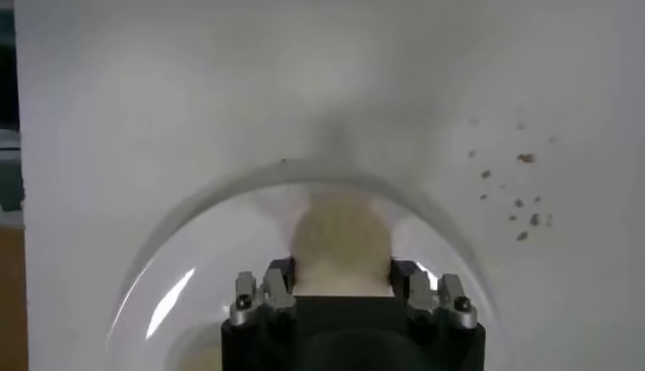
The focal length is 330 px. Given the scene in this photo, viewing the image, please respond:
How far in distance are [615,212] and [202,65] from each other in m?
0.43

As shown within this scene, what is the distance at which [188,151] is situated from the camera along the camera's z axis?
310 millimetres

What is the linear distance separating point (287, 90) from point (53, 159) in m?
0.23

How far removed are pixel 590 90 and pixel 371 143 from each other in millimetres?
232

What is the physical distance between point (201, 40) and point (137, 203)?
167 millimetres

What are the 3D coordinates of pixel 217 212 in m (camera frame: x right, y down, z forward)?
(-0.097, 0.022, 0.293)

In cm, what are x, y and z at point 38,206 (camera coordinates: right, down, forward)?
(-26.4, 1.8, 30.0)

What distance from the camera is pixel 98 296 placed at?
0.969 ft

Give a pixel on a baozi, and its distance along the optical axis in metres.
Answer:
(340, 241), 0.296 metres

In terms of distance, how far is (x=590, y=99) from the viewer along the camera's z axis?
1.088 feet

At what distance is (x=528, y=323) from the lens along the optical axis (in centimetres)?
30.9

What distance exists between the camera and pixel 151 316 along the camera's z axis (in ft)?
0.95

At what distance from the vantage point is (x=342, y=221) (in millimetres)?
300

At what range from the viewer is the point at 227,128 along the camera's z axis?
31.4cm

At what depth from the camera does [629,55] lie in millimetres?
336
